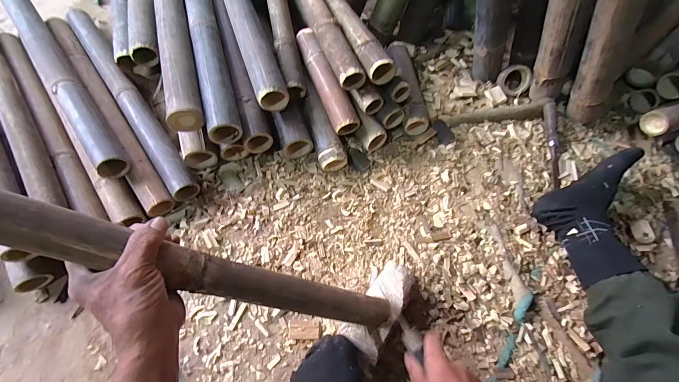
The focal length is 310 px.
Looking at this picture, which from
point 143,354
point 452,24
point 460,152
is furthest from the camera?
point 452,24

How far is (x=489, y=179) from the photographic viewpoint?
68.4cm

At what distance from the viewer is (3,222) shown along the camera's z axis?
0.867 feet

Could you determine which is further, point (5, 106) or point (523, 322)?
point (5, 106)

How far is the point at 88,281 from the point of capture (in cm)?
30.1

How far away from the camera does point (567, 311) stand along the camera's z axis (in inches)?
22.70

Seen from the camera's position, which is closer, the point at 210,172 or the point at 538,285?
the point at 538,285

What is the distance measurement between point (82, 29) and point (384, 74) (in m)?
0.785

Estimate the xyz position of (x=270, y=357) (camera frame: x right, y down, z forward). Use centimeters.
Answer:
(-12.0, 29.1, 53.7)

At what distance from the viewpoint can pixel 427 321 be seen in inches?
22.20

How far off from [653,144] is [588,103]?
220mm

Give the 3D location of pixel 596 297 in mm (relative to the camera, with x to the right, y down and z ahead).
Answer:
(421, 175, 503)

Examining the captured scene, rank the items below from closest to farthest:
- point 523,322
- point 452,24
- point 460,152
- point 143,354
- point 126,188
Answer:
point 143,354 < point 523,322 < point 126,188 < point 460,152 < point 452,24

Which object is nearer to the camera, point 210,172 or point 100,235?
point 100,235

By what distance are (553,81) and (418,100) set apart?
1.021ft

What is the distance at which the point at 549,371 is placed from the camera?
0.536m

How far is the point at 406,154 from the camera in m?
0.710

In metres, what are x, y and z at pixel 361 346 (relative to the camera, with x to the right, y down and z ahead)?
(0.037, 0.256, 0.506)

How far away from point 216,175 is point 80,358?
397mm

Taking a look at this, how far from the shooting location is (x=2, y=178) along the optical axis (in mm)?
570

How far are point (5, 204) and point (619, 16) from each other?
889mm

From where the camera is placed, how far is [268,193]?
2.159 feet

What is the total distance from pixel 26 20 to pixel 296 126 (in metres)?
0.691
